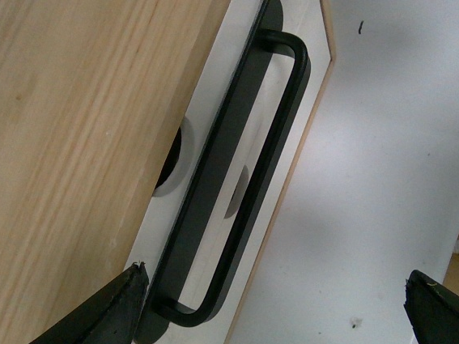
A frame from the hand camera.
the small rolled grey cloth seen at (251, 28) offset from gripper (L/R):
Small rolled grey cloth not found
